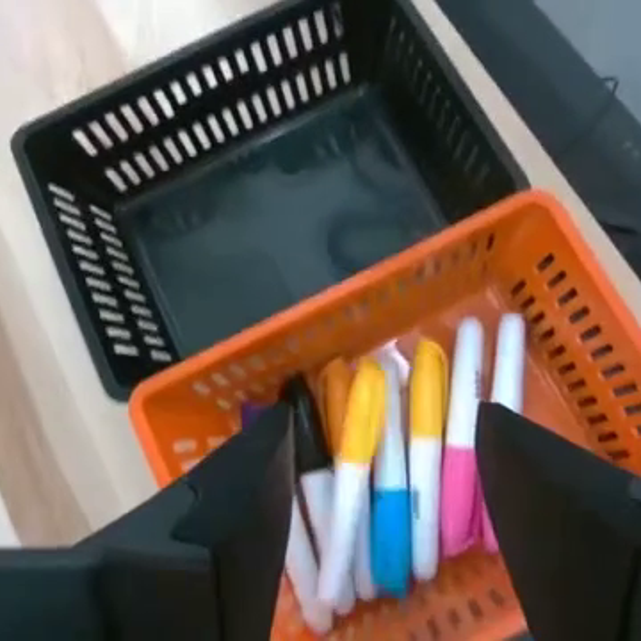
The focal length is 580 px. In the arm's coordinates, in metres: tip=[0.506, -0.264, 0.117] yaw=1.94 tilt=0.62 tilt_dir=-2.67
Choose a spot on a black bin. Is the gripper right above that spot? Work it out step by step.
Black bin: at (294, 148)
Where the gripper would land: (379, 447)
Error right in the picture ≈ -0.035 m
Error up in the picture ≈ 0.131 m
Picture right, in the arm's axes = (cos(yaw), sin(yaw)) = (cos(1.94), sin(1.94)) = (-0.361, 0.933)
Picture up, in the arm's axes = (-sin(yaw), cos(yaw)) = (-0.933, -0.361)
Move = error right * picture right + error up * picture up = -0.035 * (-0.361, 0.933) + 0.131 * (-0.933, -0.361) = (-0.110, -0.080) m
Goal = tip + move = (0.506, -0.264) + (-0.110, -0.080) = (0.396, -0.344) m
Length of the move = sqrt((-0.110)^2 + (-0.080)^2) = 0.136 m
Lined up (within 0.02 m)? 0.136 >= 0.02, so no
